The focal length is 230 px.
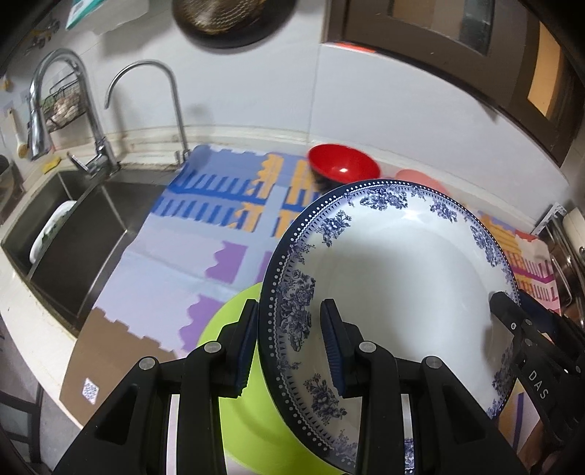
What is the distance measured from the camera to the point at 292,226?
140 mm

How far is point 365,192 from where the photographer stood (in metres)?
0.158

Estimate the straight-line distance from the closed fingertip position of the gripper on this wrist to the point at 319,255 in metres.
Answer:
0.036

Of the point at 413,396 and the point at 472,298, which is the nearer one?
the point at 413,396

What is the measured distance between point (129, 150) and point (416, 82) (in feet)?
2.241

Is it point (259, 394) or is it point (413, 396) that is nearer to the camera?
point (413, 396)

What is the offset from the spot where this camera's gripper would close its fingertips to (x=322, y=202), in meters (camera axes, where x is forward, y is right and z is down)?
(0.020, 0.023, -0.066)

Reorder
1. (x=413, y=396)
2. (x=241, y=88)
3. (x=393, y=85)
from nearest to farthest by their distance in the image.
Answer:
(x=413, y=396) → (x=393, y=85) → (x=241, y=88)

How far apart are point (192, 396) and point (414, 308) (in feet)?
0.441

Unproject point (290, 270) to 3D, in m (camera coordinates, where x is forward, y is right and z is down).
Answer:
(0.126, 0.001, 0.013)

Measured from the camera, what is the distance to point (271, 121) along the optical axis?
0.387 metres

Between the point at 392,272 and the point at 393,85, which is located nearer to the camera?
the point at 392,272

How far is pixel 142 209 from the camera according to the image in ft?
1.118

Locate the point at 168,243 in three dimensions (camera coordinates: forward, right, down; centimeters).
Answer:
(28.6, -17.3, -0.7)

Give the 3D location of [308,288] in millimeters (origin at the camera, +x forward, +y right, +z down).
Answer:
(124, 11, 23)

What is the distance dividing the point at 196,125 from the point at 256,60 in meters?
0.199

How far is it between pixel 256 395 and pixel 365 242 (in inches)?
6.44

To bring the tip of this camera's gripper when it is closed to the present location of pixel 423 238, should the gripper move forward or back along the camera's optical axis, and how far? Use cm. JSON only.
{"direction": "forward", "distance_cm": 2.0}

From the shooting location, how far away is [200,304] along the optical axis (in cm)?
23.6

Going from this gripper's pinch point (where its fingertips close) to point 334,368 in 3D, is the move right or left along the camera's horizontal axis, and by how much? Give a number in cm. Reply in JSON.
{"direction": "right", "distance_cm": 1.8}

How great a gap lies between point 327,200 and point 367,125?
30.6 centimetres

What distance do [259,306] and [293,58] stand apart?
0.390 m

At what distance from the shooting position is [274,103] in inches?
13.99

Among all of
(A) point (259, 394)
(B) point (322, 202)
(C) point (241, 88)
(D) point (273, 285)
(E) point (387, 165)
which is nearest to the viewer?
(D) point (273, 285)

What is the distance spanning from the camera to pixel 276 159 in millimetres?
410

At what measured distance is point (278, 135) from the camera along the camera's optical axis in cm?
40.6

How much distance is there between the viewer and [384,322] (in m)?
0.123
